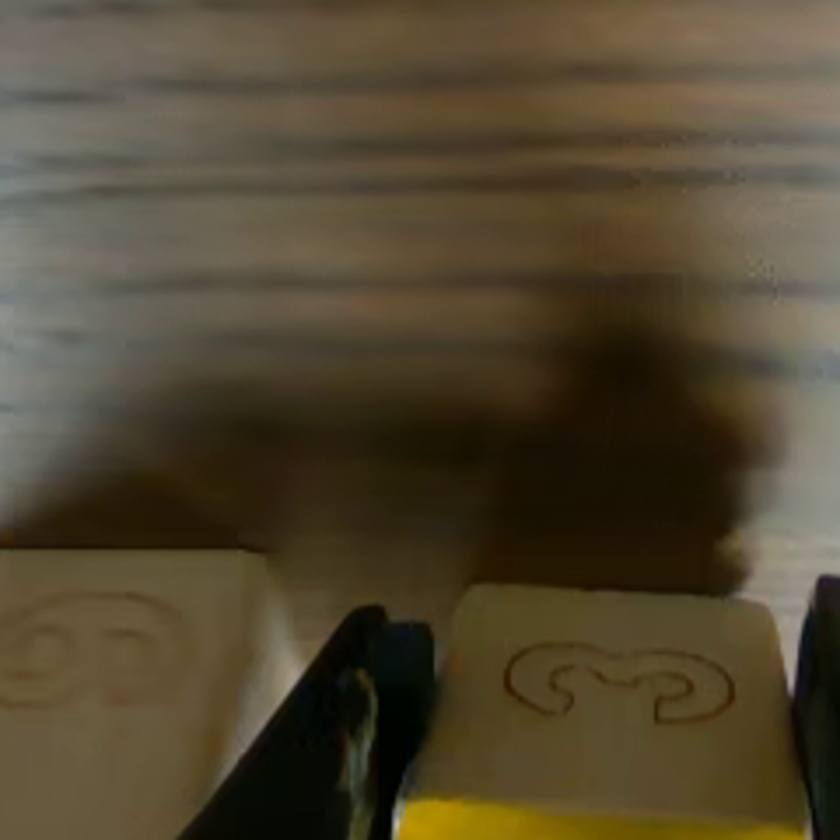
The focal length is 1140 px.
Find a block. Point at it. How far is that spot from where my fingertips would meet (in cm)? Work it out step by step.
Where the fingertips would meet: at (563, 666), depth ~ 9.5 cm
Block: at (610, 764), depth ~ 7.8 cm
Forward = object depth - fingertip depth = 7.8 - 9.5 = -1.7 cm
Right of the fingertips ~ 0.3 cm
Down from the fingertips ~ 0.1 cm
Total distance = sqrt(forward**2 + right**2 + down**2) = sqrt((-1.7)**2 + 0.3**2 + 0.1**2) = 1.7 cm
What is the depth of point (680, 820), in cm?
7.3
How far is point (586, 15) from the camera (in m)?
0.07
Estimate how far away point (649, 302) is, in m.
0.09
